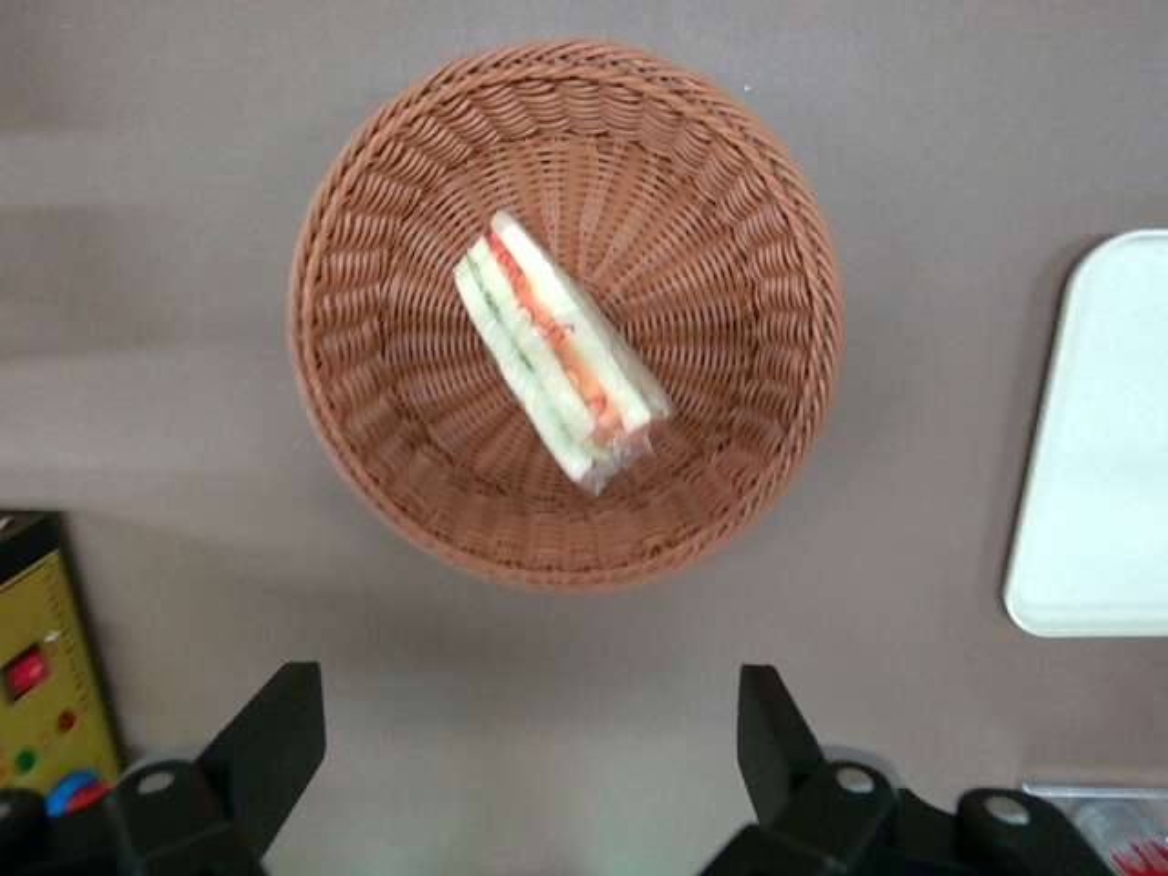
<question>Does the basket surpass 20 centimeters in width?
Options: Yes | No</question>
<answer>Yes</answer>
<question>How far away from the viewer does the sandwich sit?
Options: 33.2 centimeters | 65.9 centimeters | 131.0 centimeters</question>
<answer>33.2 centimeters</answer>
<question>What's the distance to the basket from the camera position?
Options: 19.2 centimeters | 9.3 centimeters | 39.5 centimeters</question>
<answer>39.5 centimeters</answer>
